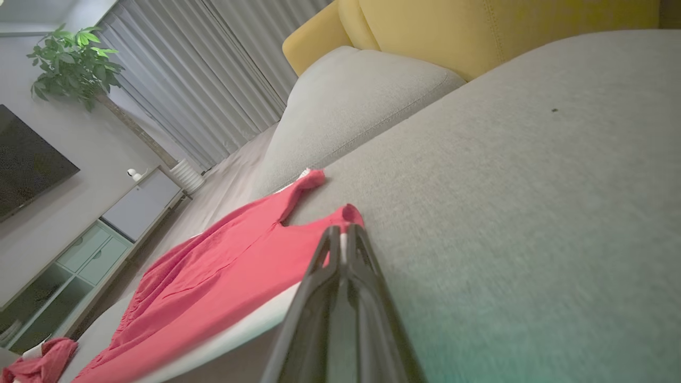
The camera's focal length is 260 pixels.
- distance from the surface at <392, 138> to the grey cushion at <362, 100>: 0.3m
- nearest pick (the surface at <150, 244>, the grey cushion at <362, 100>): The grey cushion at <362, 100>
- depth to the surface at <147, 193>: 2.4m
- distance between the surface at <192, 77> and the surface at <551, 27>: 3.9m
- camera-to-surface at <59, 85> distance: 2.3m
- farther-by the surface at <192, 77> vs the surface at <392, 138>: 2.9m
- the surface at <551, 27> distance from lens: 0.4m
